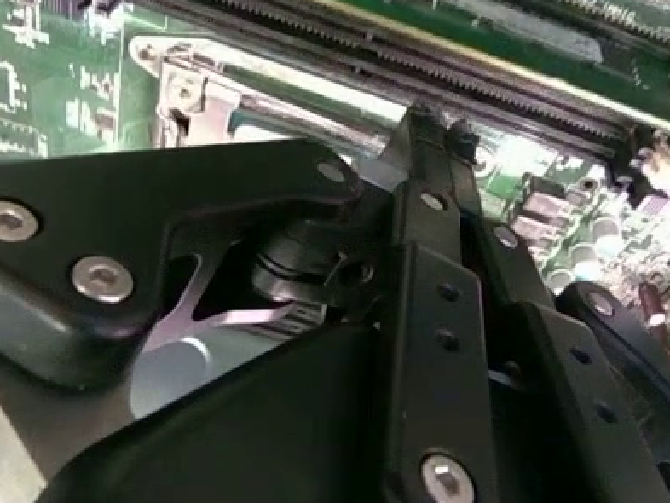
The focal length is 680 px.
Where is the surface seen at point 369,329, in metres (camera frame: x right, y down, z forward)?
(0.005, 0.010, 0.088)

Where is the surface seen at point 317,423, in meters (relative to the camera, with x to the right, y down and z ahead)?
(-0.002, 0.018, 0.073)

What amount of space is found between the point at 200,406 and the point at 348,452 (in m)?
0.016

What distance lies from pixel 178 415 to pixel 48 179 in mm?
34

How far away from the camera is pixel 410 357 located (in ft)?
0.249

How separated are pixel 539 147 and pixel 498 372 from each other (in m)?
0.101

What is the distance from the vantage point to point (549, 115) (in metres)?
0.170

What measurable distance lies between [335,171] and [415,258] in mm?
27

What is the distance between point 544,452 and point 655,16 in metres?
0.111

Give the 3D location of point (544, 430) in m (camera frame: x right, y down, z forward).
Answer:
(0.026, 0.022, 0.083)

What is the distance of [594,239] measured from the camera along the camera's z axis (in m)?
0.193

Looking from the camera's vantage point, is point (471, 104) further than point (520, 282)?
Yes

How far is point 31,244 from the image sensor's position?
0.240 ft

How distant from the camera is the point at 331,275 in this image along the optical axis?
0.365ft

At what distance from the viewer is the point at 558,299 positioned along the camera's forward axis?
0.120m

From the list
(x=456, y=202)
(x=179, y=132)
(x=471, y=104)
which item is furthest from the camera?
(x=179, y=132)

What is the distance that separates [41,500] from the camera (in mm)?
59

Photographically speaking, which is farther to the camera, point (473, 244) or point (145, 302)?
point (473, 244)

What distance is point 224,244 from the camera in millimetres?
99

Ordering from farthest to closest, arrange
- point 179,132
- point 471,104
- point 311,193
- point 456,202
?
point 179,132, point 471,104, point 456,202, point 311,193

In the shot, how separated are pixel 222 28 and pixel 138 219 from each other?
95 mm

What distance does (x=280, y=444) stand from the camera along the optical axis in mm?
69
